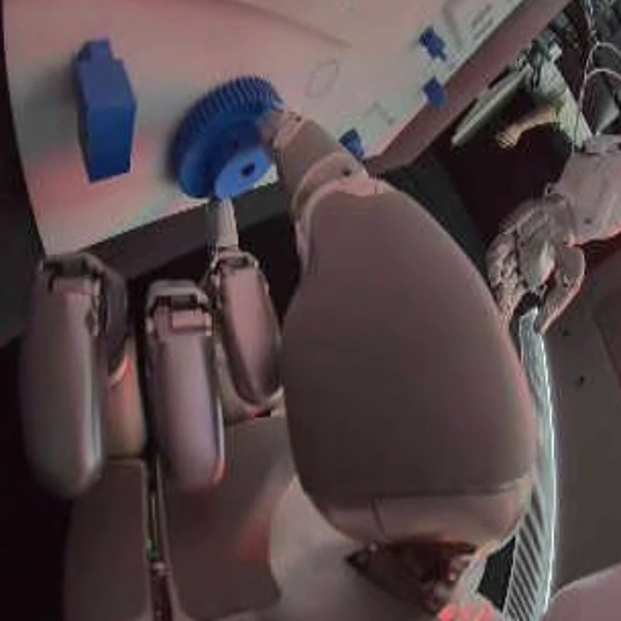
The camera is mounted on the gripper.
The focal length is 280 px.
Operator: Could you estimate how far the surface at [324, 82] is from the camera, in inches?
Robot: 5.5in
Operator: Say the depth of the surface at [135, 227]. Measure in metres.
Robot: 0.134m
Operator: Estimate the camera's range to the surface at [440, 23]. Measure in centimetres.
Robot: 14.8cm
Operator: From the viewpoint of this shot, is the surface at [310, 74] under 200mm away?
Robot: Yes
